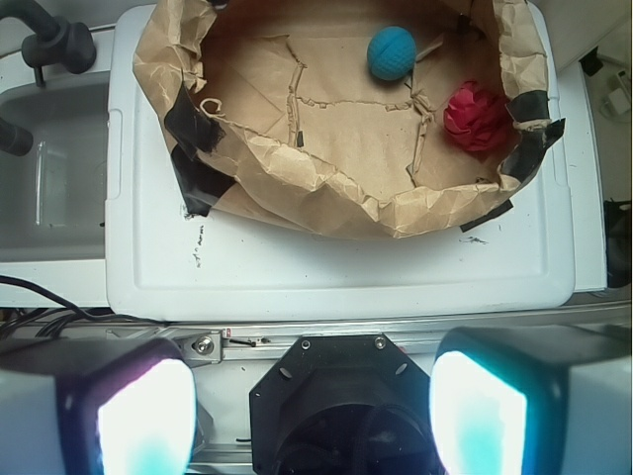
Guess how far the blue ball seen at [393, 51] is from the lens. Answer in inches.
approx. 10.2 in
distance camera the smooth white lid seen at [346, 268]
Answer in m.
approx. 0.277 m
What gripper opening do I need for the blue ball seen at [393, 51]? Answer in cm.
approx. 4.0 cm
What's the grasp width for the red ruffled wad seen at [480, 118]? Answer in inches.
approx. 2.2 in
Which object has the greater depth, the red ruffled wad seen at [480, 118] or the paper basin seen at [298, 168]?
the red ruffled wad
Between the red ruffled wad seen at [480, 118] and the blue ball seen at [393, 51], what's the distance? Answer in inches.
approx. 3.5 in
